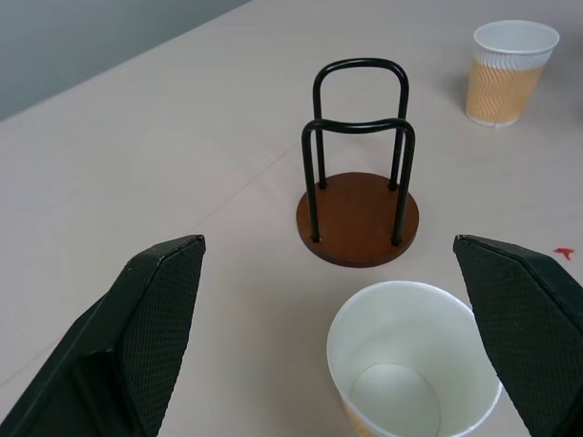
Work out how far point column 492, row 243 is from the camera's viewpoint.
9.2 cm from the camera.
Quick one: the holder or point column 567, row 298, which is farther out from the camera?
The farther one is the holder.
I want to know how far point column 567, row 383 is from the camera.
Maybe 6.3 cm.
